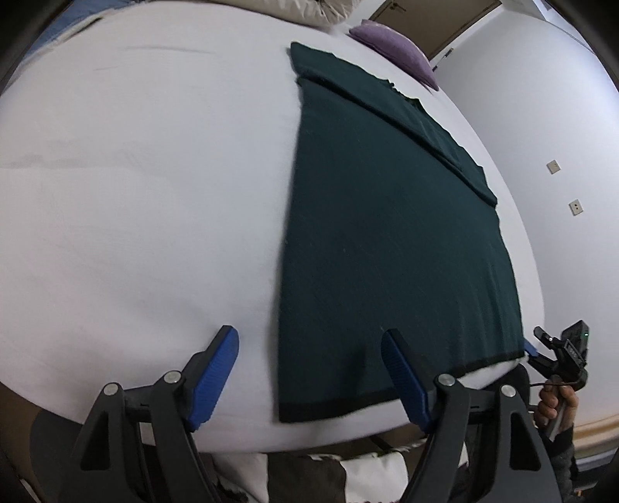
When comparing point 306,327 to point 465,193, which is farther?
point 465,193

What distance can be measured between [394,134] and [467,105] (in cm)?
199.5

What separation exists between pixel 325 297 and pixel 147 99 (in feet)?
0.715

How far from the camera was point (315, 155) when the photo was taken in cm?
18.0

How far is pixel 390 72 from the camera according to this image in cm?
48.9

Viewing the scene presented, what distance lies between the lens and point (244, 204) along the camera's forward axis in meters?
0.140

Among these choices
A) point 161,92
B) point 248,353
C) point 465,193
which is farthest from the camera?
point 465,193

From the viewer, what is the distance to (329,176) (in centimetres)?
17.8

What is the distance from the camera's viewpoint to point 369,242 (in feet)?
0.564

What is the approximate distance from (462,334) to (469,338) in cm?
1.6

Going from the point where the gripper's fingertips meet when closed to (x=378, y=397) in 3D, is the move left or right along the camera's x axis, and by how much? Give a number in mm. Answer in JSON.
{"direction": "right", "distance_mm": 45}

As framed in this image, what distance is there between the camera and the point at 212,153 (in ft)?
0.464

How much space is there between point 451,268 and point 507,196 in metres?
0.704

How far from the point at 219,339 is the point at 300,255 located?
0.070 metres

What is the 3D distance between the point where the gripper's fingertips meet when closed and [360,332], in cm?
3.6

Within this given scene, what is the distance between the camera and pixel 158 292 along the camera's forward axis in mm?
100

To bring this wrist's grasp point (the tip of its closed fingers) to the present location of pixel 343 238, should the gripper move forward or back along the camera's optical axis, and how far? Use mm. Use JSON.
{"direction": "forward", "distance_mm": 32}

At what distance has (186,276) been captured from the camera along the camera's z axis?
0.110 meters

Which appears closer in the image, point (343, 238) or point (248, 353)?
point (248, 353)

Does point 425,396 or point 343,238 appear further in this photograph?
point 343,238

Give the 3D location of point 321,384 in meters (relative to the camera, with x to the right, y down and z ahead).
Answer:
(0.006, 0.069, 0.120)

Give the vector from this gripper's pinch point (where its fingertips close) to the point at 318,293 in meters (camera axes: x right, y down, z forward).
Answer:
(0.005, -0.016, 0.009)

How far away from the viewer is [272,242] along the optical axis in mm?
141

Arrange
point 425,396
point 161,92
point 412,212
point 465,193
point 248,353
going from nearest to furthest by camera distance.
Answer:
point 425,396 < point 248,353 < point 161,92 < point 412,212 < point 465,193

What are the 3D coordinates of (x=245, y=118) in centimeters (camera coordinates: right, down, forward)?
(-5.4, -12.1, 16.7)

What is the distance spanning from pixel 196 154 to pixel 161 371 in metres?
0.134

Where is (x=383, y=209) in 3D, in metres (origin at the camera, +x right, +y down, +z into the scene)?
(0.065, -0.046, 0.195)
